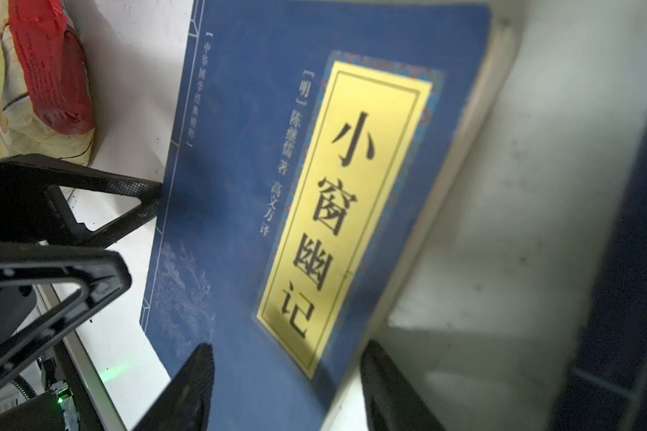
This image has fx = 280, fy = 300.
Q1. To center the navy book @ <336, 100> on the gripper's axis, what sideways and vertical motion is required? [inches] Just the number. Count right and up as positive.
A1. (+0.6, +2.9)

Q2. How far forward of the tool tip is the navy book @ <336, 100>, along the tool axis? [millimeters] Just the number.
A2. 24

